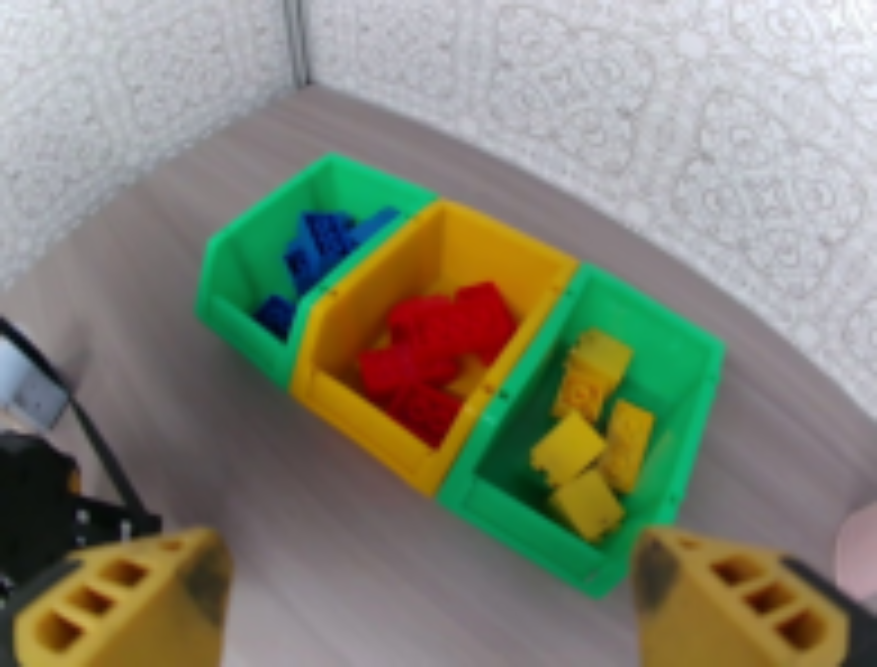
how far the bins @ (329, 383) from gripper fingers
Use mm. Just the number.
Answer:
210
